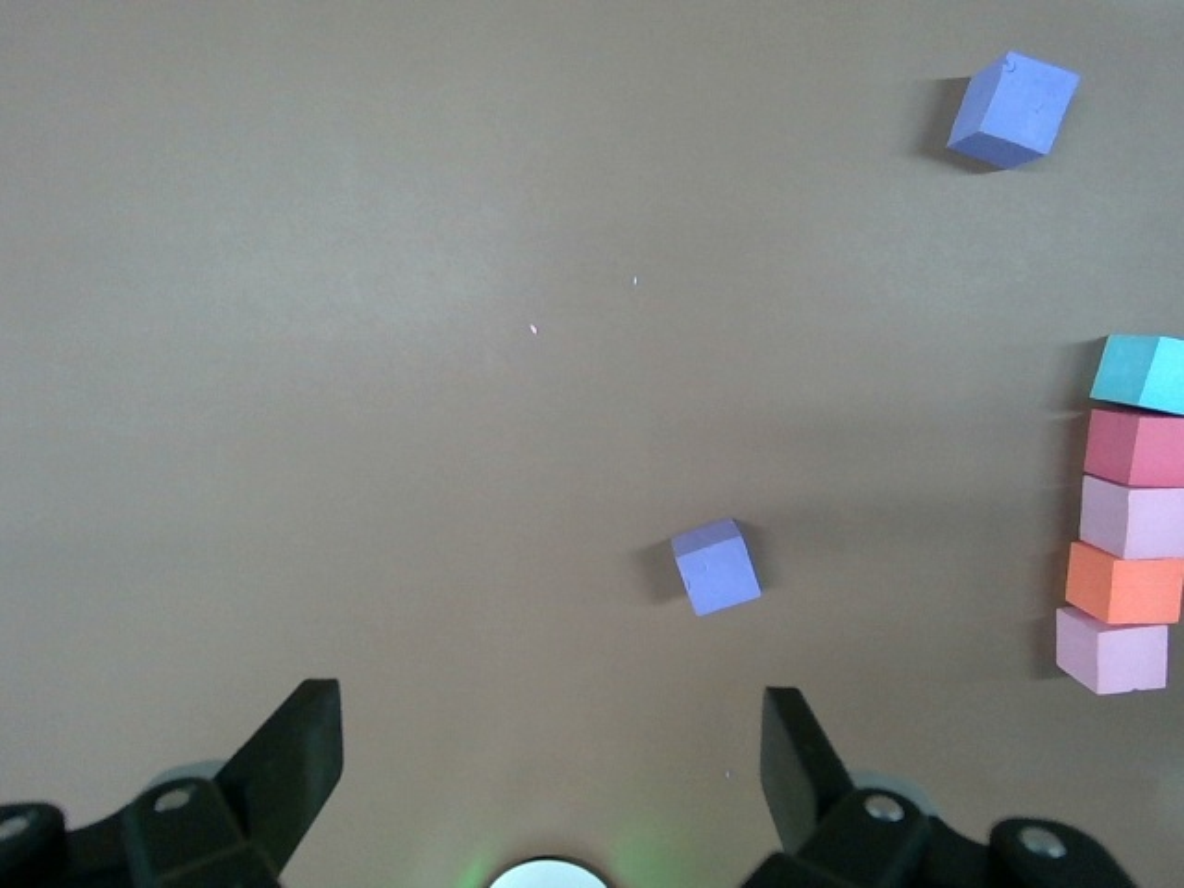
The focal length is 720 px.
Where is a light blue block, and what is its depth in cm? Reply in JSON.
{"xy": [1012, 110], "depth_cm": 55.3}
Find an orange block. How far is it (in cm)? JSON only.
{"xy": [1116, 591], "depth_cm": 62.3}
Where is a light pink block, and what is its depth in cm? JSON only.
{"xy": [1133, 522], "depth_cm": 61.0}
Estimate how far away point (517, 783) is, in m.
0.721
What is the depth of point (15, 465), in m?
0.670
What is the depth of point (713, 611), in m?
0.687
